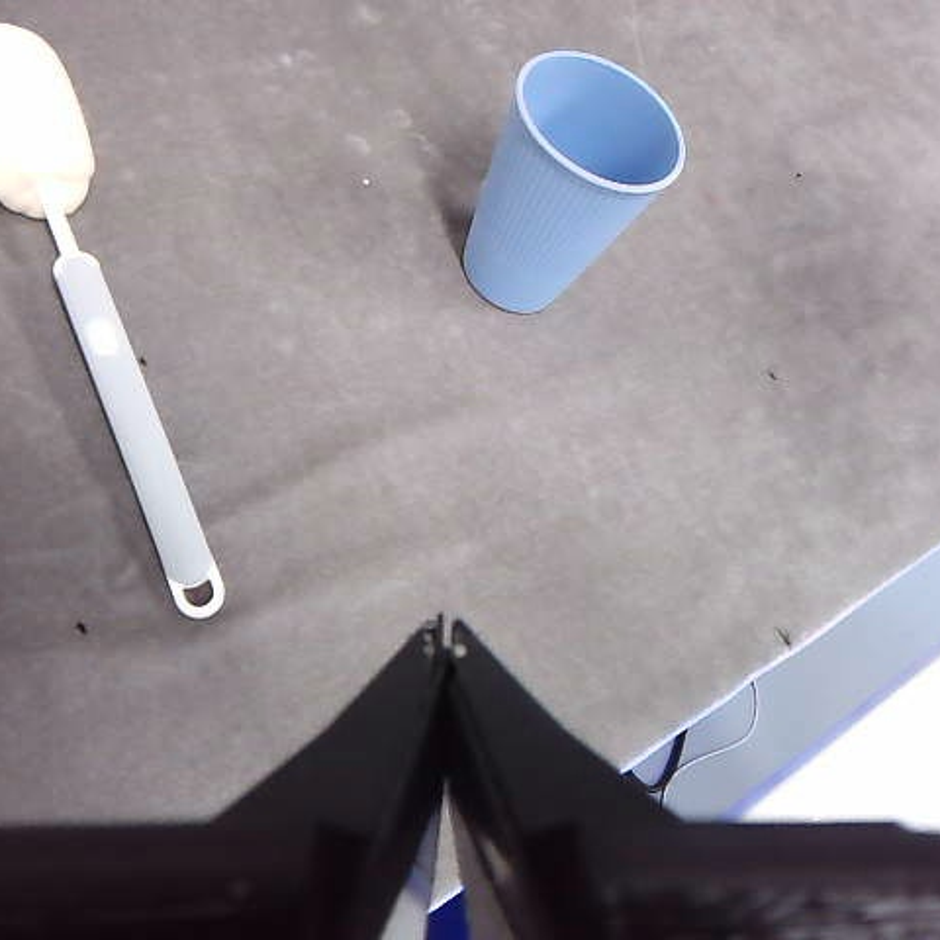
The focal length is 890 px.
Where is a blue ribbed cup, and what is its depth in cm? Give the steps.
Location: (592, 145)
Edge pixels: (465, 257), (641, 81)
Size in the image = √((641 − 465)² + (257 − 81)²) = 249 px
True size ≈ 11.6 cm
Depth = focal length × true size ÷ size in the image = 890 × 11.6 ÷ 249 = 41.5 cm
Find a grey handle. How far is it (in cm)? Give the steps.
Location: (169, 514)
Edge pixels: (73, 253), (207, 615)
Size in the image = √((207 − 73)² + (615 − 253)²) = 386 px
True size ≈ 16.7 cm
Depth = focal length × true size ÷ size in the image = 890 × 16.7 ÷ 386 = 38.5 cm
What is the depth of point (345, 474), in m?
0.396
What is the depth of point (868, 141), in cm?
67.3
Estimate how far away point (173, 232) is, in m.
0.432
